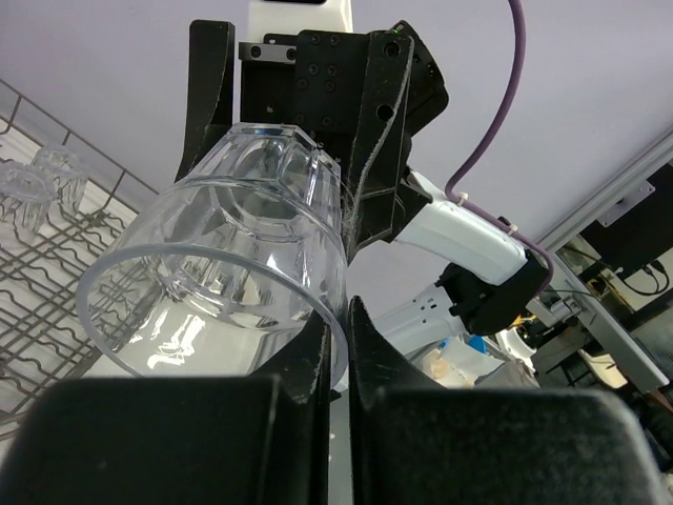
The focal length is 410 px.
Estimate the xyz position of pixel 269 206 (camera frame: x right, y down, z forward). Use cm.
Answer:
(-2.2, -1.4, 12.2)

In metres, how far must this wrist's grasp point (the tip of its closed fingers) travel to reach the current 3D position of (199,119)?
0.116

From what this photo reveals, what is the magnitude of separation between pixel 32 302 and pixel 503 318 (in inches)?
23.15

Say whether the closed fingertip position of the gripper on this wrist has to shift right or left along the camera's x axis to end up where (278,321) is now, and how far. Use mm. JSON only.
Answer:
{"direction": "left", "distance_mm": 23}

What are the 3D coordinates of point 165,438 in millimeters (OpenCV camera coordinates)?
(-14, 14, 32)

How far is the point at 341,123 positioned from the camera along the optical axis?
0.223 metres

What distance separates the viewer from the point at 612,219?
33.74 inches

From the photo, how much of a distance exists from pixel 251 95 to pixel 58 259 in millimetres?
503

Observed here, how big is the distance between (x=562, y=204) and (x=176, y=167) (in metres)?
0.729

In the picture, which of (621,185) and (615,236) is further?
(615,236)

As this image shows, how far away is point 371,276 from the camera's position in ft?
2.817

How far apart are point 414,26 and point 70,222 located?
2.031 feet

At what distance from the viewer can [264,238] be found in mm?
114

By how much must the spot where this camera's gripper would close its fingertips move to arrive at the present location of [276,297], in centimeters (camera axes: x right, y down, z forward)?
(-2.4, -0.2, 0.8)

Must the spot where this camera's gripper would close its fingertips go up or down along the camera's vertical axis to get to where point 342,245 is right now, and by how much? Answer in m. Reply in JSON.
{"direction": "up", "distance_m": 0.022}

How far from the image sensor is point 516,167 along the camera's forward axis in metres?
0.730

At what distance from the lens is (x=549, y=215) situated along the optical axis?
2.518ft

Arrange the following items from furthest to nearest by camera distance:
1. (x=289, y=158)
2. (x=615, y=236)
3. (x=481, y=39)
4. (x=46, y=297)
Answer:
(x=615, y=236) → (x=481, y=39) → (x=46, y=297) → (x=289, y=158)

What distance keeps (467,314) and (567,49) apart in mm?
458

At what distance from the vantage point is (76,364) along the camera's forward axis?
0.494 metres

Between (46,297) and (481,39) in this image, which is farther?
(481,39)

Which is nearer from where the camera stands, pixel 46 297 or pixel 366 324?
pixel 366 324

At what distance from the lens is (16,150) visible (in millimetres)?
666

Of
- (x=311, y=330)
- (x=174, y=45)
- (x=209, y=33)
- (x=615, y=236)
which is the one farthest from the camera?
(x=615, y=236)

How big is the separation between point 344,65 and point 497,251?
29.8 centimetres

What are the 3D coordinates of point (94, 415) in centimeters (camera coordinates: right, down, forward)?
(-2.0, 1.3, 3.3)

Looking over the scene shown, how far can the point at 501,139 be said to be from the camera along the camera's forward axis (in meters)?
0.709
